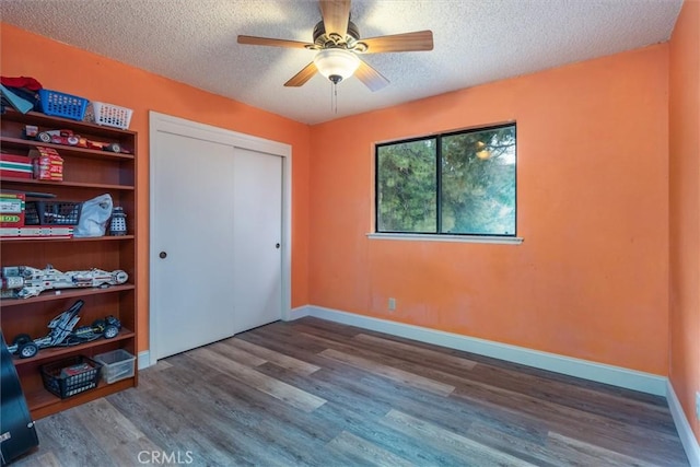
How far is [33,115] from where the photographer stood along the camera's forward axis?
1.99 m

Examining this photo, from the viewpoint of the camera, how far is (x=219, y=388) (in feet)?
7.89

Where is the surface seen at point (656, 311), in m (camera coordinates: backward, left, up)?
(-2.31, -2.15, -0.54)

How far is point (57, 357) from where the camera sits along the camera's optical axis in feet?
7.55

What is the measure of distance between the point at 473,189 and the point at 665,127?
136 centimetres

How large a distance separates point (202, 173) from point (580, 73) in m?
3.33

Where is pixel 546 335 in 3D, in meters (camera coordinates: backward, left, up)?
(-2.72, -1.62, -0.84)

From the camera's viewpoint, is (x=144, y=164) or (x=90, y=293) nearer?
(x=90, y=293)

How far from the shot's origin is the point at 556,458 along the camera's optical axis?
1699mm

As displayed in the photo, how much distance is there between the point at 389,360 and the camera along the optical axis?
294 cm

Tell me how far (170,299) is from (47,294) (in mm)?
961

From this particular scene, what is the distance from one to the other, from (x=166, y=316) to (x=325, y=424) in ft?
5.91

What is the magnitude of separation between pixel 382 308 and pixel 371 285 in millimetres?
284

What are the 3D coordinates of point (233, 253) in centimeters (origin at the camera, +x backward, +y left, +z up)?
(-352, 124, -21)

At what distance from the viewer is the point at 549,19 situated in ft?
6.64

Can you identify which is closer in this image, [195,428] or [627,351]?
[195,428]

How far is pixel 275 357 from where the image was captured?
2984 mm

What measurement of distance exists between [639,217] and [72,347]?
3.97 meters

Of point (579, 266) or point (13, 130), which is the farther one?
point (579, 266)

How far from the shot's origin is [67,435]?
6.14ft

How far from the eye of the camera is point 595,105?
2.50 metres
